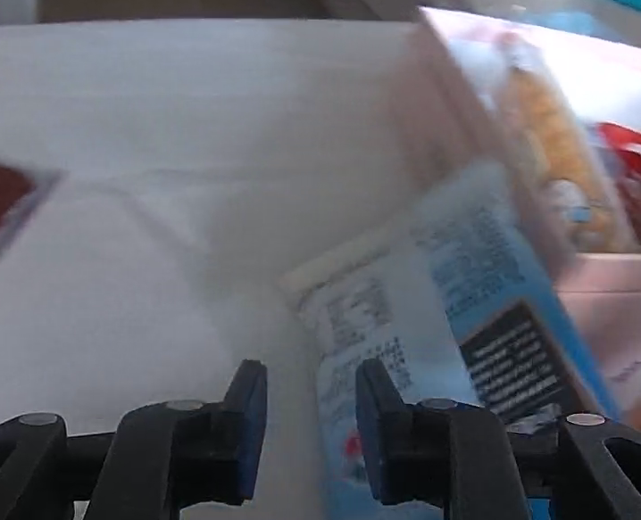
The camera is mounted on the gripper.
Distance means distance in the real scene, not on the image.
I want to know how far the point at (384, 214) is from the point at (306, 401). Somewhere around 113 mm.
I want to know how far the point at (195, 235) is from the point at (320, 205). Somewhere around 61 mm.
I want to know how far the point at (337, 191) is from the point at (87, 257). Somewhere around 121 mm.
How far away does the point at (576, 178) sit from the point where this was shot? Around 266 mm.
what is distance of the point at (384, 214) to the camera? Depth: 307 mm.
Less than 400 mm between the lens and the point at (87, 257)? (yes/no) Yes.
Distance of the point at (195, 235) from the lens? About 273 mm.
